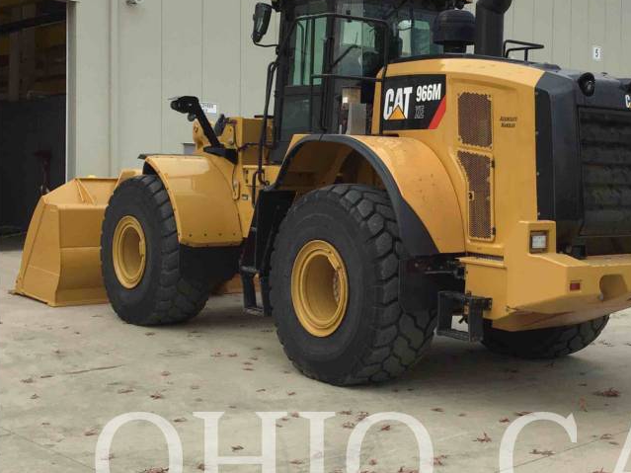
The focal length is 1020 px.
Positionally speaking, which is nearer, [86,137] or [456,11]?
[456,11]

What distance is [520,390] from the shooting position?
20.7 ft

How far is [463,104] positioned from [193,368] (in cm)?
251

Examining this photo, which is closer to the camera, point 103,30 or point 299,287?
point 299,287

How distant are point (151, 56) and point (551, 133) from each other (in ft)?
33.1

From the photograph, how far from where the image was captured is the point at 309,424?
542cm

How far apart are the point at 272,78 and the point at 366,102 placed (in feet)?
3.91

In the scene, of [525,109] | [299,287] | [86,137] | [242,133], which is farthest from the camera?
[86,137]

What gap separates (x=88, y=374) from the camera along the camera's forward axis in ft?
21.7

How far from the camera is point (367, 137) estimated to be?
20.9 ft

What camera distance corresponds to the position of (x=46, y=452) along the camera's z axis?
4867 millimetres

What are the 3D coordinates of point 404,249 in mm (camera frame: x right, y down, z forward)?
(514, 74, 5875)

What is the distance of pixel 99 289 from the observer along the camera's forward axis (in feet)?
31.8

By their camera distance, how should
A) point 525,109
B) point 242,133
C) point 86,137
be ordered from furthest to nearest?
point 86,137 > point 242,133 > point 525,109

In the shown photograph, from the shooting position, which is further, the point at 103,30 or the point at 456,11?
the point at 103,30

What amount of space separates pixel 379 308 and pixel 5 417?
2.10m

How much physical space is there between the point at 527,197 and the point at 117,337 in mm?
3745

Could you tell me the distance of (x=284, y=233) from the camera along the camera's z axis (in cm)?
670

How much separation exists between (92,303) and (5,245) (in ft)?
22.1

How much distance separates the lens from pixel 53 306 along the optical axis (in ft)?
30.9

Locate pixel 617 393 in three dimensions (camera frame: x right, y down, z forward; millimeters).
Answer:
(1865, 972, 6215)

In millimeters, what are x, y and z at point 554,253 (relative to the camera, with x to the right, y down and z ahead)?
(1290, 92, 5429)

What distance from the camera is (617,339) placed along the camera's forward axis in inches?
321
